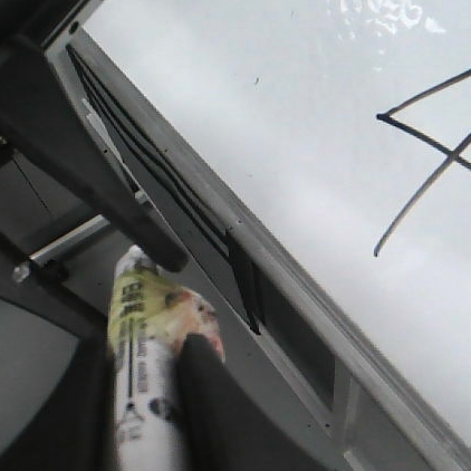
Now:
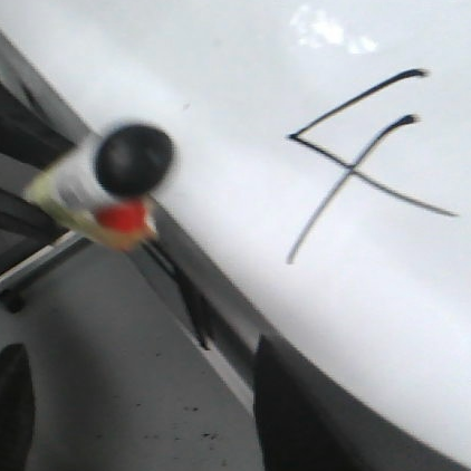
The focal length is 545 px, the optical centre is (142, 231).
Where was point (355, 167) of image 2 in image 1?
[456, 154]
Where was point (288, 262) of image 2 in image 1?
[375, 255]
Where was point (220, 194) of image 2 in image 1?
[296, 176]
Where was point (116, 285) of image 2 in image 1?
hidden
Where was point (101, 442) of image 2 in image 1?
hidden
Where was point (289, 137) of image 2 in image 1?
[378, 117]
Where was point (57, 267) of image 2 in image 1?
[103, 240]
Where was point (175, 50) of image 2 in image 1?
[254, 20]
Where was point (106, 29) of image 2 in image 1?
out of view
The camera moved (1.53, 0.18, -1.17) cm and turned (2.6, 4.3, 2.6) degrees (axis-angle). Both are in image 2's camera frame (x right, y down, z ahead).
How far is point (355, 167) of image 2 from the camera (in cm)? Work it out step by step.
In image 1: (456, 154)
Lens distortion: small
Without the rotation = (456, 154) rotated by (-2.6, -4.3, -2.6) degrees = (399, 169)
Disparity in x = 399 − 355 = 44 px
Pixels from centre = 399 − 142 = 257 px
Depth = (focal length × move right − pixels from centre × move ahead) / disparity = (545 × 1.53 − 257 × (-1.17)) / 44 = (833.85 − (-300.69)) / 44 = 1134.54 / 44 = 25.8 cm
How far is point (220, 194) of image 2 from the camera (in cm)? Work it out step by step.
In image 1: (296, 176)
Lens distortion: small
Without the rotation = (296, 176) rotated by (-2.6, -4.3, -2.6) degrees = (250, 196)
Disparity in x = 250 − 220 = 30 px
Pixels from centre = 250 − 142 = 108 px
Depth = (focal length × move right − pixels from centre × move ahead) / disparity = (545 × 1.53 − 108 × (-1.17)) / 30 = (833.85 − (-126.36)) / 30 = 960.21 / 30 = 32.0 cm
